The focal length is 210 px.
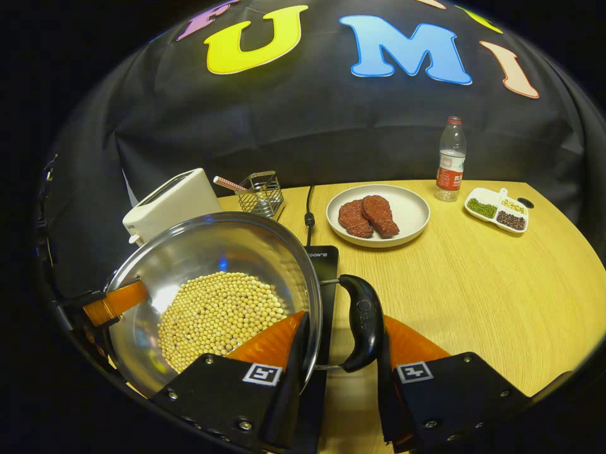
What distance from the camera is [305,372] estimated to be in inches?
3.03

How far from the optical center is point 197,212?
1.279 ft

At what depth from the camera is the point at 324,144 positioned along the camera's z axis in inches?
18.71

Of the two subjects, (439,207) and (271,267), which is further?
(439,207)

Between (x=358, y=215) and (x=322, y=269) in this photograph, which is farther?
(x=358, y=215)

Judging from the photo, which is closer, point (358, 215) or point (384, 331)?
point (384, 331)

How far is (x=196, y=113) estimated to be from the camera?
47.2 cm

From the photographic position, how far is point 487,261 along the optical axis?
0.722 feet

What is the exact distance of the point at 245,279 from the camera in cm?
23.1

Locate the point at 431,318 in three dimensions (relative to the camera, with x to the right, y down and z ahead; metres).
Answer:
(0.154, 0.131, 0.189)

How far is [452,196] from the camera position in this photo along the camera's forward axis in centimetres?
36.0

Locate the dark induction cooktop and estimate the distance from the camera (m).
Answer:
(324,273), 0.242 m

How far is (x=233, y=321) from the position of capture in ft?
0.60

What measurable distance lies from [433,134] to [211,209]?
57.9 cm

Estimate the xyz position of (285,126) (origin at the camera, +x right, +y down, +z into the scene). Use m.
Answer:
(-0.056, -0.295, 0.465)

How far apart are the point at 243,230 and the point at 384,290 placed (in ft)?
0.67

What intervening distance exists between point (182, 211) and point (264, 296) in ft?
0.89

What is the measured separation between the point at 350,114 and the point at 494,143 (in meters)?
0.42
